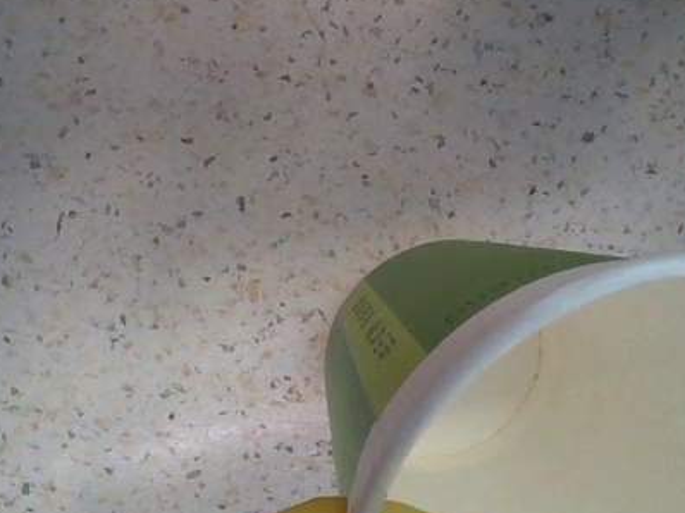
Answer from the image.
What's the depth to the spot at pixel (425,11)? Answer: 19 cm
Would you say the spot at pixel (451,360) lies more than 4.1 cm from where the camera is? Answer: Yep
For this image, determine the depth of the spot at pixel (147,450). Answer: 19 cm
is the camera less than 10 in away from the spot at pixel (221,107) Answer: Yep
